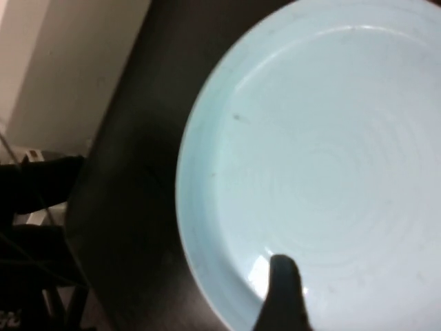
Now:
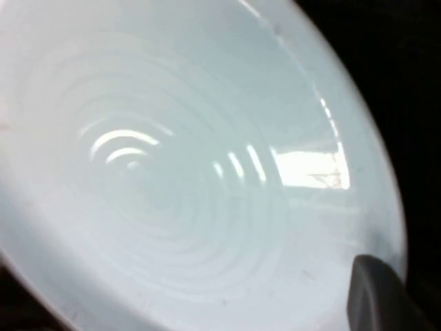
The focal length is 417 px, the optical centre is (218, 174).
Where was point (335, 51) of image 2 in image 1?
out of view
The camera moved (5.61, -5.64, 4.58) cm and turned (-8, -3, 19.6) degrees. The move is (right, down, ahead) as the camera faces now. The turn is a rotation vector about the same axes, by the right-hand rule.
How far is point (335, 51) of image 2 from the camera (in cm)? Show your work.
Same point in image 1: out of view, so can't triangulate
Estimated depth ≈ 11.6 cm
